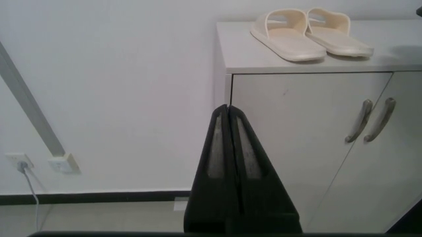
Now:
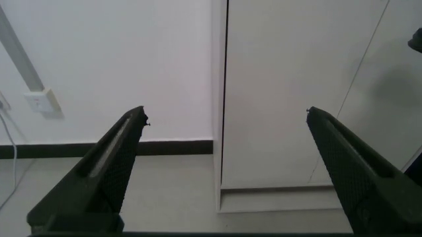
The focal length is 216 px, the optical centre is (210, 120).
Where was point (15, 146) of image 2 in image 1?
[35, 195]
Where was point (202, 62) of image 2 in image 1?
[204, 136]
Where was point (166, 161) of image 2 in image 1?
[170, 207]
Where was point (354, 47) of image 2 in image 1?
[327, 173]
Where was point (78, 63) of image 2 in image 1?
[96, 136]
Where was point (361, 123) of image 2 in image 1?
[334, 212]
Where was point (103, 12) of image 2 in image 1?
[120, 101]
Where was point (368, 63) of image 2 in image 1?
[338, 181]
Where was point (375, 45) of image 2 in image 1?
[343, 173]
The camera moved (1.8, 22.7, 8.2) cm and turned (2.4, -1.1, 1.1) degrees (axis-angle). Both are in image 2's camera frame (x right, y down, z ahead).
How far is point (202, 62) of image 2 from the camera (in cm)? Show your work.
In image 1: (204, 136)
Lens distortion: small
Without the rotation = (204, 136) rotated by (-2.4, 1.1, -1.1) degrees = (209, 145)
Disparity in y = 145 - 62 = 83 px
Pixels from centre = 145 - 120 = 25 px
Depth = (focal length * move down - pixels from centre * move ahead) / disparity = (216 * 22.7 - 25 * 8.2) / 83 = (4903.2 - 205) / 83 = 4698.2 / 83 = 56.6 cm
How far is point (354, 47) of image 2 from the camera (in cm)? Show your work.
In image 1: (327, 173)
Lens distortion: small
Without the rotation = (327, 173) rotated by (-2.4, 1.1, -1.1) degrees = (335, 181)
Disparity in y = 181 - 47 = 134 px
Pixels from centre = 181 - 120 = 61 px
Depth = (focal length * move down - pixels from centre * move ahead) / disparity = (216 * 22.7 - 61 * 8.2) / 134 = (4903.2 - 500.2) / 134 = 4403 / 134 = 32.9 cm
